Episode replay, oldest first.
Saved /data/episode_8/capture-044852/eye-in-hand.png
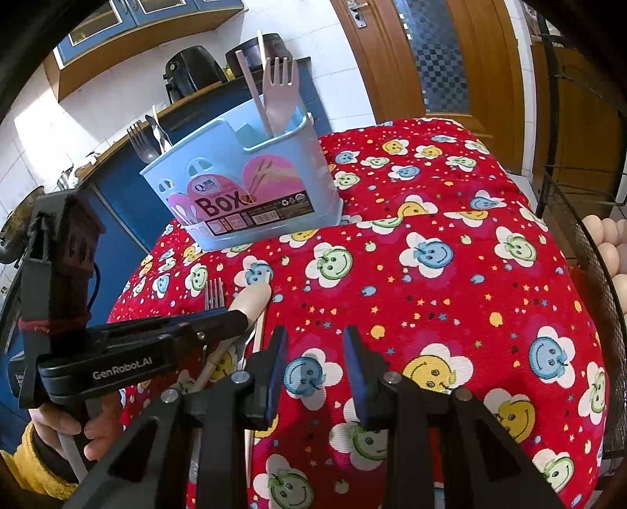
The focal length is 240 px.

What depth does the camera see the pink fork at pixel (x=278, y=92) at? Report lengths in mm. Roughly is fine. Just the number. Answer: 137
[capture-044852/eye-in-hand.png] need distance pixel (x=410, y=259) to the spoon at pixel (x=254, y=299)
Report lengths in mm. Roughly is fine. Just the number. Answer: 122
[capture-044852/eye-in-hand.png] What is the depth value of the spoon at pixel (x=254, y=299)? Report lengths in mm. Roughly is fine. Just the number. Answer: 186
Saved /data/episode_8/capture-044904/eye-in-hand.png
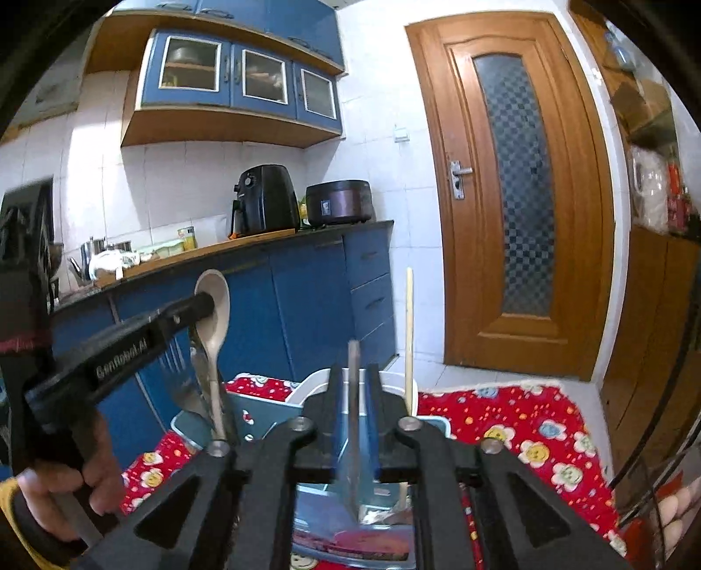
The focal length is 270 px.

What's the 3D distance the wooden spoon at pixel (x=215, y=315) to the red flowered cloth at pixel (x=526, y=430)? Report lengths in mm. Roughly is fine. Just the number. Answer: 359
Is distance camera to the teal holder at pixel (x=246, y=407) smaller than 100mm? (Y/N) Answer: N.
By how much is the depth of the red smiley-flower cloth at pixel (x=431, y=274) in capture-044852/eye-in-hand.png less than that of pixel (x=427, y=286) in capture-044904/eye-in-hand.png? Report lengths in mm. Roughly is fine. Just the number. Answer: 1229
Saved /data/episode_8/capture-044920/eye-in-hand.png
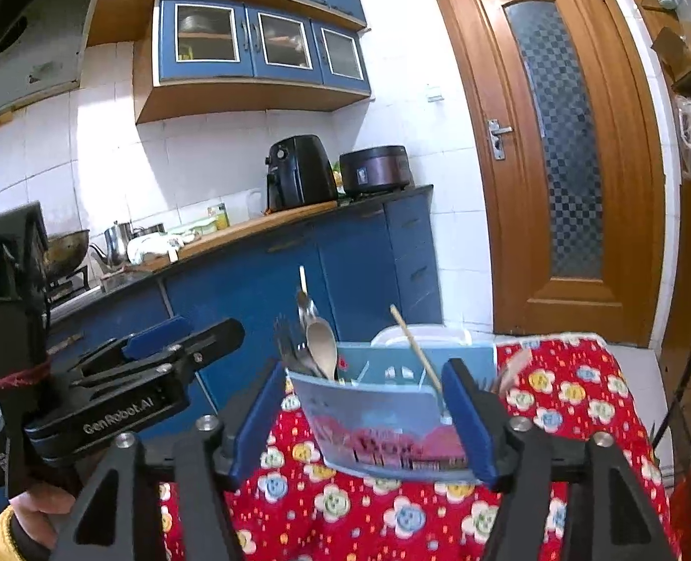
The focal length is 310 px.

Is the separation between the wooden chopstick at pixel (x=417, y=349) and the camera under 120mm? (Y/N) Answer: N.
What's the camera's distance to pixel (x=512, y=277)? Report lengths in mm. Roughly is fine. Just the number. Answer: 1291
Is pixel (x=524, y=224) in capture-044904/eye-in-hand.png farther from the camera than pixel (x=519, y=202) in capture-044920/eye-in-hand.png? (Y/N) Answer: N.
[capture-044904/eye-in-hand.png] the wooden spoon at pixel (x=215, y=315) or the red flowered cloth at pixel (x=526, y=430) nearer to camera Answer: wooden spoon
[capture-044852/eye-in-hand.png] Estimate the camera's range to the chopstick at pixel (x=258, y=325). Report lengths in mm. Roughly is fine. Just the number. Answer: 178
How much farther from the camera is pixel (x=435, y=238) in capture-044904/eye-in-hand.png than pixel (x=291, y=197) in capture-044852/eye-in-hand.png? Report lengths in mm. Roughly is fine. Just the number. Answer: 1060
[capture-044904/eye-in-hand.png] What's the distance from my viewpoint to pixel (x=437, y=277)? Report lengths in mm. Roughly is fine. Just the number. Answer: 1328
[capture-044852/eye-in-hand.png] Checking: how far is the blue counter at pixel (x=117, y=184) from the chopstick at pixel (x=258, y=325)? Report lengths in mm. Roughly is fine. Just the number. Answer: 651
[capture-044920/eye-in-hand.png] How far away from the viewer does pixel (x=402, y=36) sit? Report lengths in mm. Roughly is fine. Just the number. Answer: 1164
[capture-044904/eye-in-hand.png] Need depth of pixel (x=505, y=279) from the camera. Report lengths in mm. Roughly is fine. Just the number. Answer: 1118
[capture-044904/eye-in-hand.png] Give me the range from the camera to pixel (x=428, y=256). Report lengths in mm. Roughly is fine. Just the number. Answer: 1323
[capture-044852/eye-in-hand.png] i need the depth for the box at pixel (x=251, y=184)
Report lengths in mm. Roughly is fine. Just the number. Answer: 198
